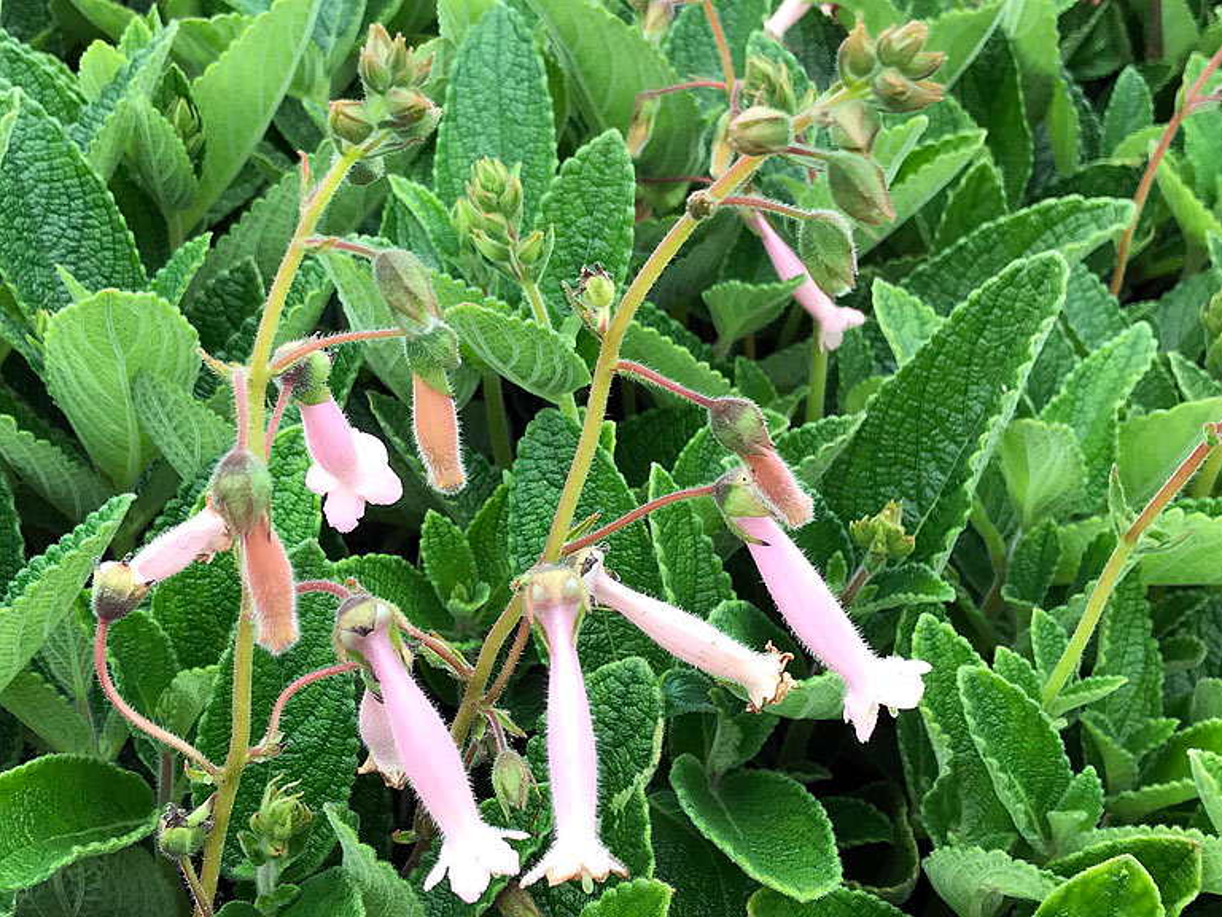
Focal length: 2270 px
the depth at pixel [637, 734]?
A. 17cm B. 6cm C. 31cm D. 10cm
C.
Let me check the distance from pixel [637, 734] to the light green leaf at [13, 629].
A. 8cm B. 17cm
A.
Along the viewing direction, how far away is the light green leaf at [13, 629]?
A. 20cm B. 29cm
B.
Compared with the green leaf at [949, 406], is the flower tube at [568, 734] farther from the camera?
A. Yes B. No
B.
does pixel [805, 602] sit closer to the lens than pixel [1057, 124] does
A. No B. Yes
B.
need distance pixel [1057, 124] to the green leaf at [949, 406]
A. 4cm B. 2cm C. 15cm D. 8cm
C.
